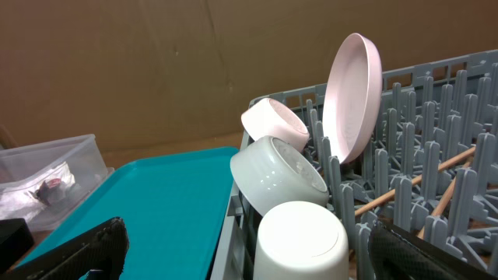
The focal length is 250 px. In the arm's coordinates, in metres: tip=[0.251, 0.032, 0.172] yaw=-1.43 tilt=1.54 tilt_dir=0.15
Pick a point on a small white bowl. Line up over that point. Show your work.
Small white bowl: pixel (270, 120)
Going straight down, the gripper lands: below the image
Error right in the image ~ 0.018 m
Error up in the image ~ 0.281 m
Image right, in the arm's axes = (cos(yaw), sin(yaw)) = (cos(-1.43), sin(-1.43)) = (0.140, -0.990)
Image up, in the arm's axes = (-sin(yaw), cos(yaw)) = (0.990, 0.140)
Move = error right * image right + error up * image up = 0.018 * (0.140, -0.990) + 0.281 * (0.990, 0.140) = (0.281, 0.022) m
Goal = tip + move = (0.251, 0.032) + (0.281, 0.022) = (0.532, 0.054) m
Length of the move = sqrt(0.281**2 + 0.022**2) = 0.282 m
Lined up already (within 0.02 m)? 0.282 >= 0.02, so no
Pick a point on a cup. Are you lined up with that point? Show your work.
Cup: pixel (301, 245)
Going straight down, the gripper lands: below the image
Error right in the image ~ 0.020 m
Error up in the image ~ 0.035 m
Image right, in the arm's axes = (cos(yaw), sin(yaw)) = (cos(-1.43), sin(-1.43)) = (0.140, -0.990)
Image up, in the arm's axes = (-sin(yaw), cos(yaw)) = (0.990, 0.140)
Move = error right * image right + error up * image up = 0.020 * (0.140, -0.990) + 0.035 * (0.990, 0.140) = (0.037, -0.015) m
Goal = tip + move = (0.251, 0.032) + (0.037, -0.015) = (0.288, 0.017) m
Length of the move = sqrt(0.037**2 + (-0.015)**2) = 0.040 m
Lined up (within 0.02 m)? 0.040 >= 0.02, so no
